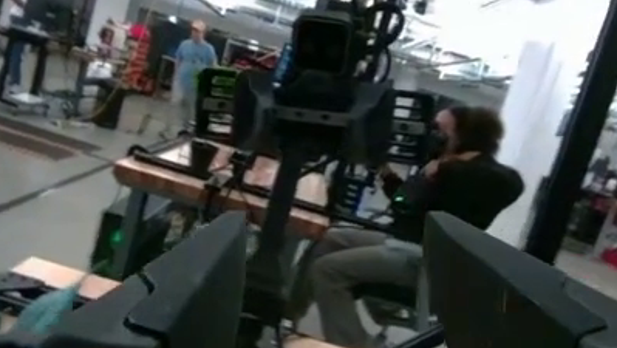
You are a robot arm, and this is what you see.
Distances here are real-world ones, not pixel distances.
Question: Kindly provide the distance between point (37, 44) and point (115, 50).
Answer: Approx. 2.8 ft

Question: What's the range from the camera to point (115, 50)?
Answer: Approx. 17.8 ft

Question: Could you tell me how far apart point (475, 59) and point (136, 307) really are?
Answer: Approx. 18.1 ft

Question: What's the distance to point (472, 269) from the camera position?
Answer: Approx. 0.3 ft

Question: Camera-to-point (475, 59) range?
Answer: Approx. 16.9 ft

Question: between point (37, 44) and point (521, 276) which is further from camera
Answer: Point (37, 44)

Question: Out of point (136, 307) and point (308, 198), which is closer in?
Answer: Point (136, 307)

